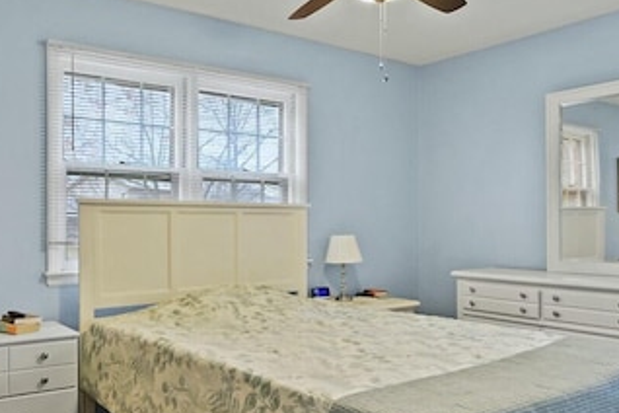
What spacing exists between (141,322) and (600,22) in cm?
358

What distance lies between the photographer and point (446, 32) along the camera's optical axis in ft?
14.8

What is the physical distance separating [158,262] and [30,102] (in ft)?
3.79

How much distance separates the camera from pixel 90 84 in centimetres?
340

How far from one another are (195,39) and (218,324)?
6.38ft

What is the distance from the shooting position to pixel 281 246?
405 cm

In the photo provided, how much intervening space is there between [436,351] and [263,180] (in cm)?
216

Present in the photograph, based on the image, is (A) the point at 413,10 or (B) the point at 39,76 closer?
(B) the point at 39,76

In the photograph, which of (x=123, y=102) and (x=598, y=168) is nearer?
(x=123, y=102)

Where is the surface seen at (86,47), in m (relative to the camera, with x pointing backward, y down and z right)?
(-3.32, -0.92, -1.30)

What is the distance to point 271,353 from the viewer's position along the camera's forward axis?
236 cm

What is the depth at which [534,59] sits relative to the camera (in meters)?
4.67

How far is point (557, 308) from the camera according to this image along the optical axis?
398 centimetres

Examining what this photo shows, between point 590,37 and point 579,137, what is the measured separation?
2.18 feet

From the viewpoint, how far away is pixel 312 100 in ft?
15.1

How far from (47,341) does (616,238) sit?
3.60 m

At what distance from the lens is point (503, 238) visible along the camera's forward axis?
4859 millimetres

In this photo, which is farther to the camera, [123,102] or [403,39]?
[403,39]

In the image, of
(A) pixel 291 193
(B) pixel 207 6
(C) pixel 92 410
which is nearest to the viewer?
(C) pixel 92 410

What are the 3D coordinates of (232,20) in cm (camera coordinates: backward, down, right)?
(-406, -127, -54)

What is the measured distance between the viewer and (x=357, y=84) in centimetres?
491

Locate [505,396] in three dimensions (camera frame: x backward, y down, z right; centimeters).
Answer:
(-189, 57, 57)

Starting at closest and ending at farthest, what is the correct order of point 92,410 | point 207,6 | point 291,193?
point 92,410 → point 207,6 → point 291,193
